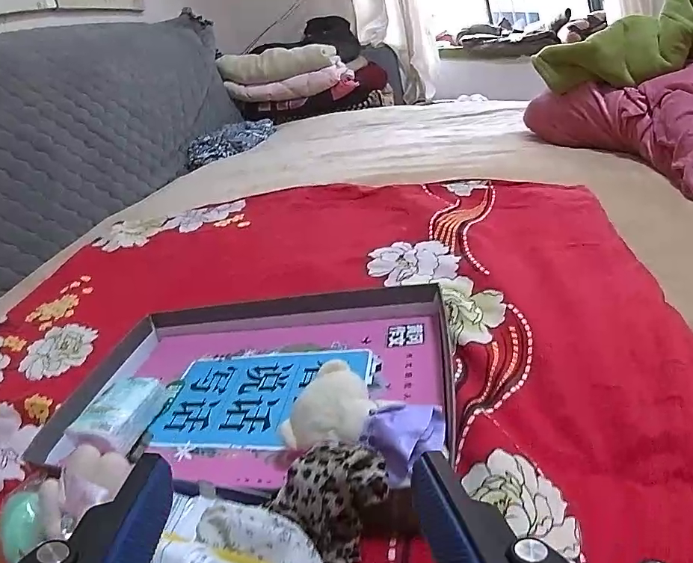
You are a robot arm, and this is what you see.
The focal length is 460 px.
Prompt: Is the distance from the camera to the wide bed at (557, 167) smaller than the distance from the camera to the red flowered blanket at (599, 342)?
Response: No

